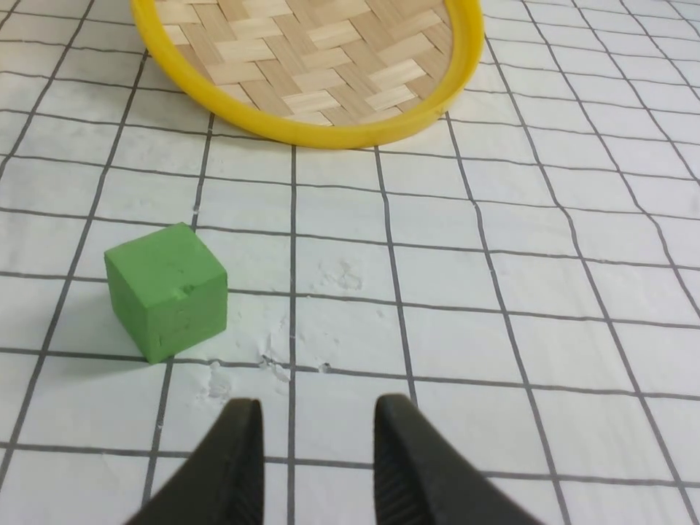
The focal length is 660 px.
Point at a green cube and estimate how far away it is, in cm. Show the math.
Location: (168, 279)
Edge pixels: (143, 237), (195, 344)
Size in the image = √((195 - 143)² + (344 - 237)²) = 119 px
Physical size ≈ 4.6 cm
Depth = focal length × physical size / size in the image = 660 × 4.6 / 119 = 25.5 cm
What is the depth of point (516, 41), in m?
0.497
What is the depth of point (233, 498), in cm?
8.4
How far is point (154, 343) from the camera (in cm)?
24.6
